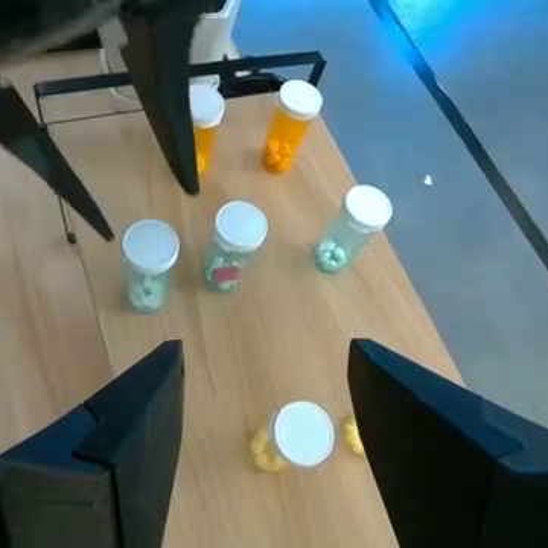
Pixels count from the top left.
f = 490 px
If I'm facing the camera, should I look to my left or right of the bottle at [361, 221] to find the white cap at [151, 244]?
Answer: right
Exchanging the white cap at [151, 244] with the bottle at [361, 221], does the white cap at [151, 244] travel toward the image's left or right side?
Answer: right
